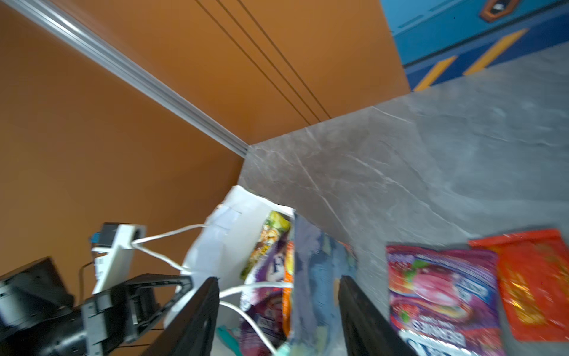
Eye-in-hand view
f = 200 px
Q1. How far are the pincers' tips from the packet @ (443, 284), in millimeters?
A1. 300 mm.

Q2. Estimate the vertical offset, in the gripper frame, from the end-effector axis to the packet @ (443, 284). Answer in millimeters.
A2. 161 mm down.

